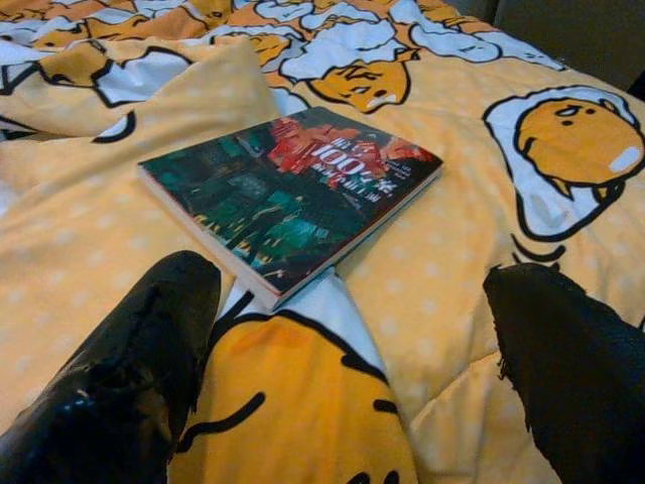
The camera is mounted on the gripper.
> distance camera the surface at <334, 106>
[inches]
about 16.3 inches
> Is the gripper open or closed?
Wide open
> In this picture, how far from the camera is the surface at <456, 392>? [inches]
about 9.6 inches
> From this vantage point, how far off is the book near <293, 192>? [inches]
about 11.3 inches
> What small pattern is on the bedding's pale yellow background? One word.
Dots
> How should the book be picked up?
Grip it firmly across its closed covers so that it doesn't fall open or bend.
